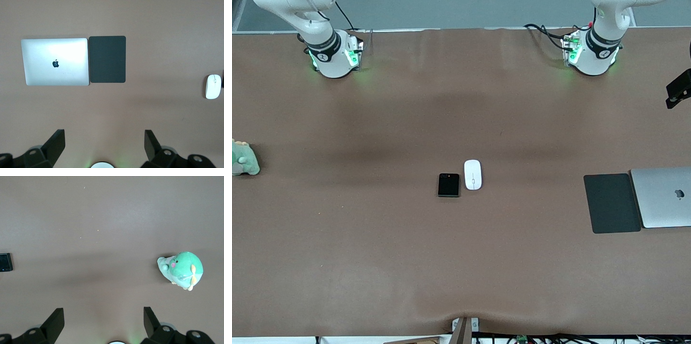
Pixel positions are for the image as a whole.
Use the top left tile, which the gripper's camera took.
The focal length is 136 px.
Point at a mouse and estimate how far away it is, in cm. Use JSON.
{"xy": [213, 86], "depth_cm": 59.7}
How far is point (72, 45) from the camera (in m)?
0.598
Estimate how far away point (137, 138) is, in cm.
67.8
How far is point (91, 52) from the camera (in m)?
0.610
